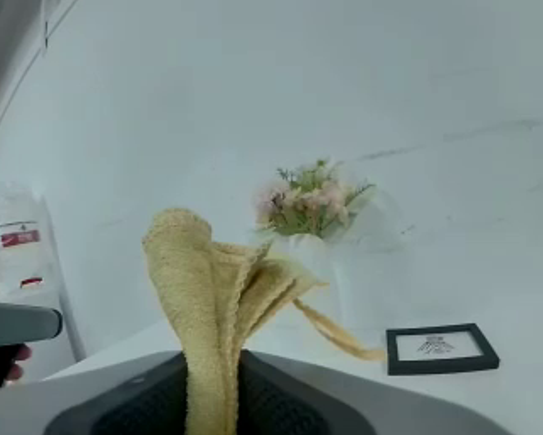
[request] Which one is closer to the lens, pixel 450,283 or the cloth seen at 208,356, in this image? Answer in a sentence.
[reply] I'd say the cloth seen at 208,356.
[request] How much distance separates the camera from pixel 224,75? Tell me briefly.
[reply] 54 cm from the camera.
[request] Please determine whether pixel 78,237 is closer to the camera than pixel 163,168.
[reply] No.
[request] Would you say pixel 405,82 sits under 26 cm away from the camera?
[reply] No.
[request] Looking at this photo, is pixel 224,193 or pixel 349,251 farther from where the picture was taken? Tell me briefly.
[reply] Farther: pixel 224,193
